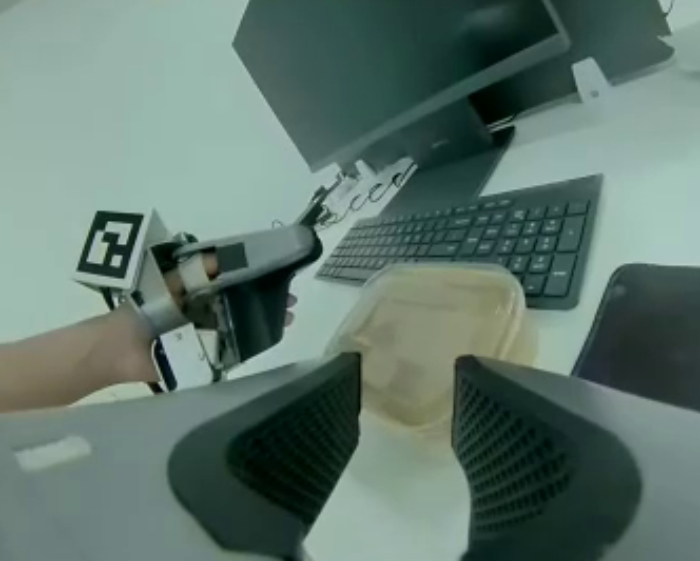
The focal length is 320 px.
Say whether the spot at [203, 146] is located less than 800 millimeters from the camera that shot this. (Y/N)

N

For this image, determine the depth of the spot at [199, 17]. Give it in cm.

around 131.9 centimeters

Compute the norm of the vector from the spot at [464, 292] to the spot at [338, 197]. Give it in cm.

around 65.4 centimeters

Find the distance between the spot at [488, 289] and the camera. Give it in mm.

around 208 millimeters

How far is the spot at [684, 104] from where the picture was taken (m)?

around 0.178 meters

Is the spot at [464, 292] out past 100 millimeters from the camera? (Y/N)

Y

